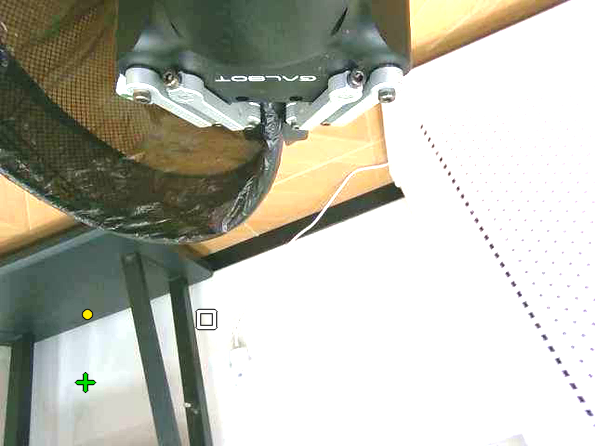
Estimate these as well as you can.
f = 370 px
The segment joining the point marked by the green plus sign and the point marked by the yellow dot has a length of 22 cm.
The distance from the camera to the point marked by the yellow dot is 109 cm.
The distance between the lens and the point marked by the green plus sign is 112 cm.
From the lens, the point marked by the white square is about 109 cm away.
